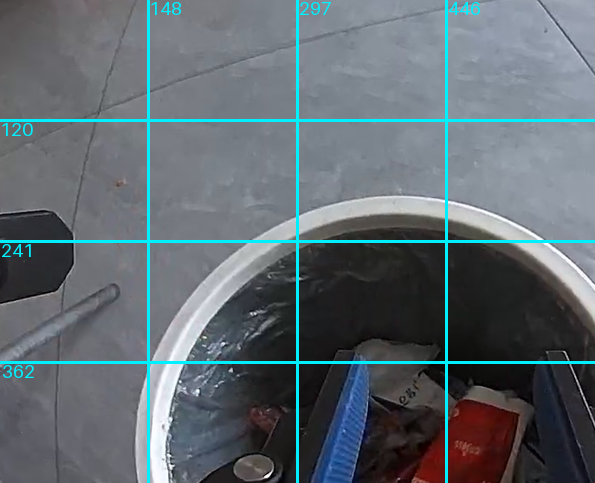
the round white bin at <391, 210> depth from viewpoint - 28.1 cm
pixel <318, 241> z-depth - 28.8 cm
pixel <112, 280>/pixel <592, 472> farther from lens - Pixel <112, 280>
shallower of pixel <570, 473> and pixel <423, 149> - Pixel <570, 473>
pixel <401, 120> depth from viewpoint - 67.2 cm
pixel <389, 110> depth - 68.9 cm
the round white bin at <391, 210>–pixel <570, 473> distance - 21.2 cm
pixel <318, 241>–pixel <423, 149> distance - 39.1 cm
